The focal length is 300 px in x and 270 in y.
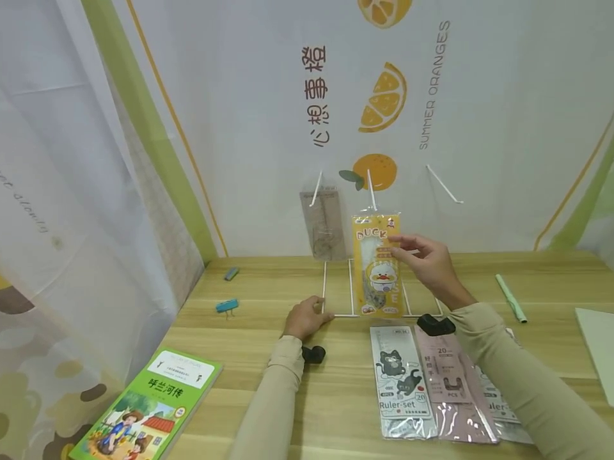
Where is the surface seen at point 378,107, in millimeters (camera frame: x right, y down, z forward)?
(137, -261, 576)

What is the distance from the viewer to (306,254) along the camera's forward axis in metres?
0.89

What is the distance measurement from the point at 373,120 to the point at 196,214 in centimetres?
47.0

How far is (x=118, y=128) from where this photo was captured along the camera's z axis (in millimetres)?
504

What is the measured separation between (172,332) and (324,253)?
0.40 metres

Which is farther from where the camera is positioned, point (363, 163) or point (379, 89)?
point (363, 163)

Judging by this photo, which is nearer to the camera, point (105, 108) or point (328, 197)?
point (105, 108)

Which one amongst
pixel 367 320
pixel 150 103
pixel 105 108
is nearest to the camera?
pixel 105 108

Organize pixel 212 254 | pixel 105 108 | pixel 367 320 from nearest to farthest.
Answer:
pixel 105 108 < pixel 367 320 < pixel 212 254

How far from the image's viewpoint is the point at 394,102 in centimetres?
56.6

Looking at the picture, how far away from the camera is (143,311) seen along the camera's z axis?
64.3 centimetres

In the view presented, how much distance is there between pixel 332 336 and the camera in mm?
617

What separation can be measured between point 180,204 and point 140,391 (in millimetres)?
420

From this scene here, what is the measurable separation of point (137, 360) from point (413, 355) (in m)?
0.56

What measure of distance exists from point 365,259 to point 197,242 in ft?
1.56

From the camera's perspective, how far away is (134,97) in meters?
0.53

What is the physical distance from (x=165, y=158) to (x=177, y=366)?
46.3 cm

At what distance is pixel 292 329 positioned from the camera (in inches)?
21.61

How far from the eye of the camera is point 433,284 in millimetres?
458

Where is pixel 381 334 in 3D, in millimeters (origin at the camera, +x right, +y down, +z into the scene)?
(152, 236, 610)

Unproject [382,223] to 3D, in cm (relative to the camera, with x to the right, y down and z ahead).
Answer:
(13.2, -1.3, 52.3)

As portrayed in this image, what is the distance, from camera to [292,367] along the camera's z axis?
0.49 m
